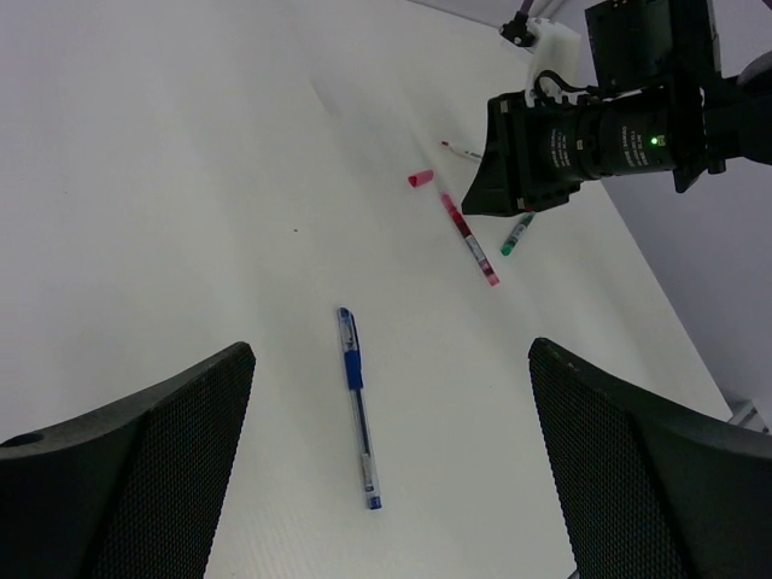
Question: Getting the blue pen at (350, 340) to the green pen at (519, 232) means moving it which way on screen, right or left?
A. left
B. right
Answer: B

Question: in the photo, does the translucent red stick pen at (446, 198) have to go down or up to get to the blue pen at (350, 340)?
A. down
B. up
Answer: A

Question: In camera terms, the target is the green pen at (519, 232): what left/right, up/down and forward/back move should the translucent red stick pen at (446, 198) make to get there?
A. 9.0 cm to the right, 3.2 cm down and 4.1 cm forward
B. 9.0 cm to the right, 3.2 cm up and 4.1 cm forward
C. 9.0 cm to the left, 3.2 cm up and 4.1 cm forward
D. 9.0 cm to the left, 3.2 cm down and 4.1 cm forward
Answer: A

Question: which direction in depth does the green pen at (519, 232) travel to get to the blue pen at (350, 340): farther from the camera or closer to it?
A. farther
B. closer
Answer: B

